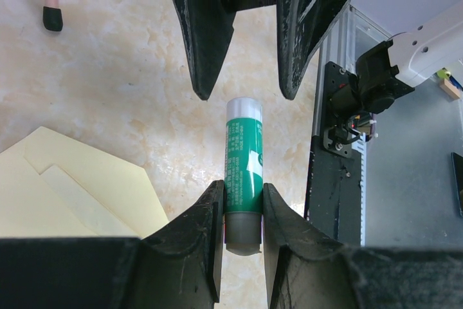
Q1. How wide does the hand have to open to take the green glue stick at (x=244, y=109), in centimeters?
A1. 1.8 cm

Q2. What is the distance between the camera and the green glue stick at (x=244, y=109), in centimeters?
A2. 14.4 cm

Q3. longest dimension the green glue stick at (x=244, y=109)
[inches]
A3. 3.1 in

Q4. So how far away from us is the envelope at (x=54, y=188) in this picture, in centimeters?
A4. 29.3 cm

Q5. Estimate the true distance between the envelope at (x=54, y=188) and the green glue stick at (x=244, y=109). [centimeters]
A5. 25.7 cm

